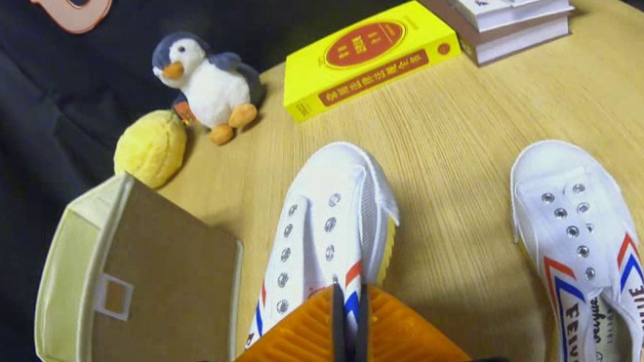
Find the depth of the fuzzy penguin toy @ column 207, row 86.
Answer: ~19.0 inches
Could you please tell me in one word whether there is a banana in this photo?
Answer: No
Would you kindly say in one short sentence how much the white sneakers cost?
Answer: I'm sorry, but the photo doesn't show how much the sneakers cost.
the depth at the storage box @ column 144, row 296?
Answer: ~8.9 inches
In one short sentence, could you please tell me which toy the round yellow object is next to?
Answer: The round yellow object is next to the penguin plush toy.
How far does the bumpy yellow plush ball @ column 151, row 147 lie from the point of view of this shot?
Answer: ~20.3 inches
Say which is nearer to the lens: the surface at column 554, row 163 or the thick yellow book @ column 368, row 58.
Answer: the surface at column 554, row 163
